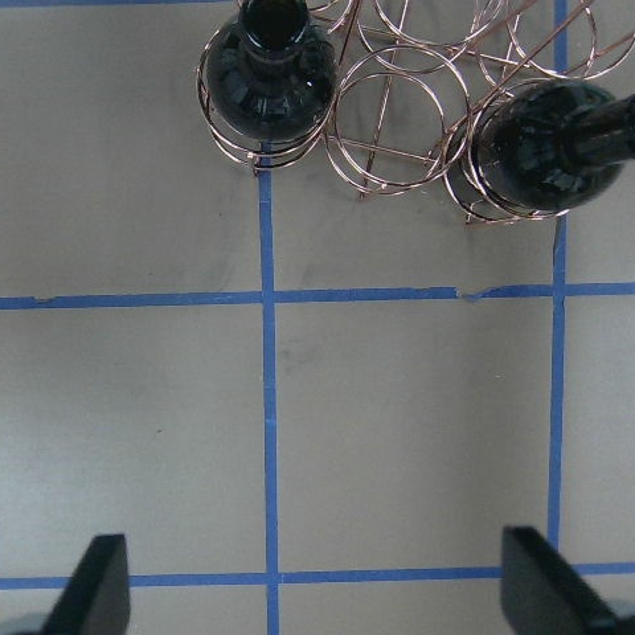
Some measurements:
Query: What side-to-side motion aligns the claw with the bottle at [271, 60] in metres? Round it.
Result: Just about 0.01 meters left.
Query: Teleop check — nudging the hand 0.2 meters forward, would it still be short of the bottle at [271, 60]? Answer yes or no.
Result: no
